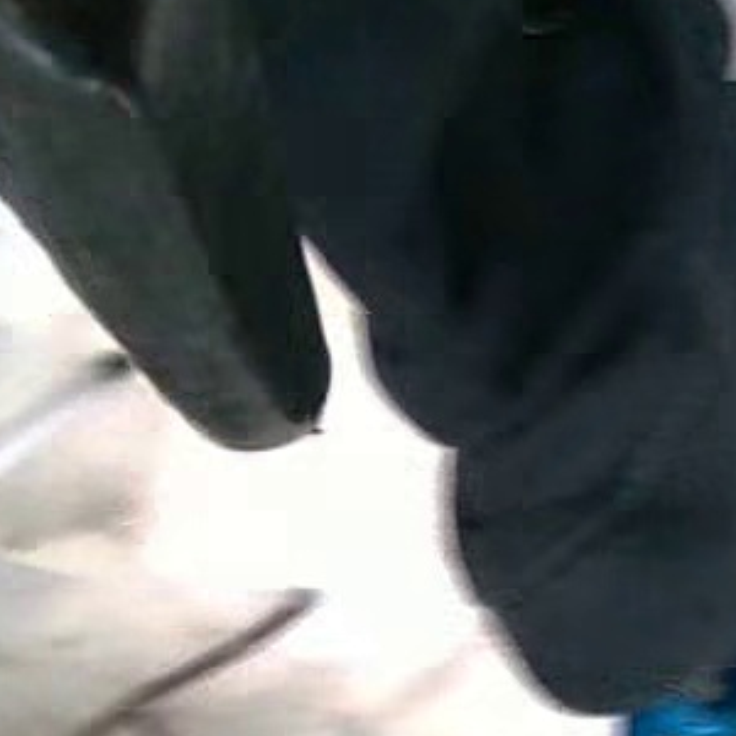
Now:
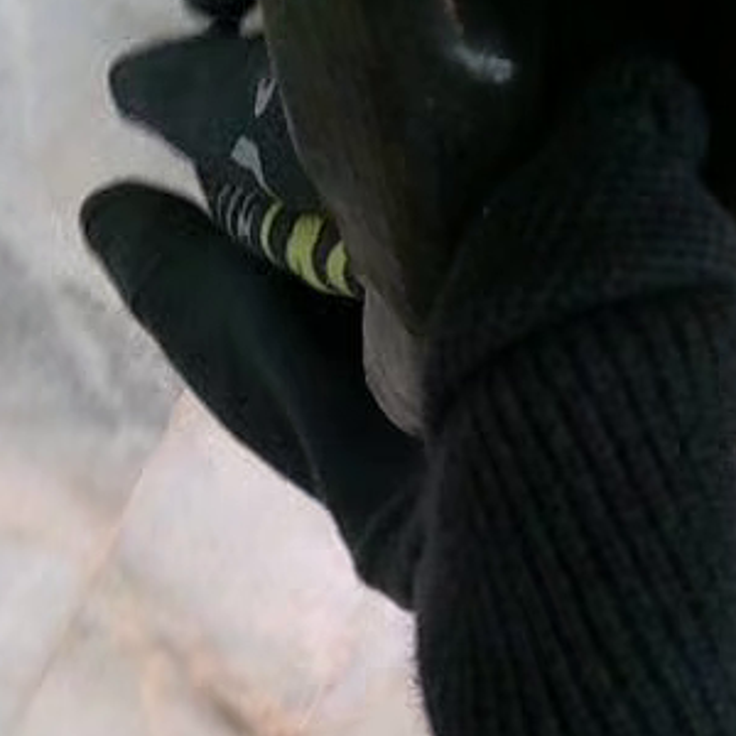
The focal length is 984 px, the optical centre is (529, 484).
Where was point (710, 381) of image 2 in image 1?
on the gripper
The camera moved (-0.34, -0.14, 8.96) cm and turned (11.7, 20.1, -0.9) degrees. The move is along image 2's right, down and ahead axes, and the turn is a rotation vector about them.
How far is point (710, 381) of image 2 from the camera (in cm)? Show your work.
Match in image 1: it moves with the camera, so can't triangulate
Estimated depth ≈ 5.3 cm
